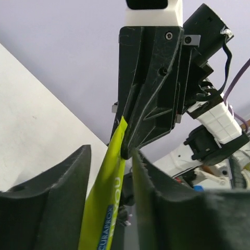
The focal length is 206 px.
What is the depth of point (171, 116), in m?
0.208
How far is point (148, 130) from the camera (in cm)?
19.7
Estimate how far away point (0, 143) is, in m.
0.503
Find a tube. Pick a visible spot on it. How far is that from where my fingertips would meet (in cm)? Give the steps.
Where the fingertips would meet: at (110, 150), depth: about 14.9 cm
Tube: at (104, 208), depth: about 14.4 cm
Ahead = object depth - fingertip depth = 14.4 - 14.9 = -0.5 cm
Right of the fingertips: about -0.4 cm
Down from the fingertips: about 4.0 cm
Straight-line distance = sqrt(ahead^2 + right^2 + down^2) = sqrt((-0.5)^2 + (-0.4)^2 + 4.0^2) = 4.1 cm
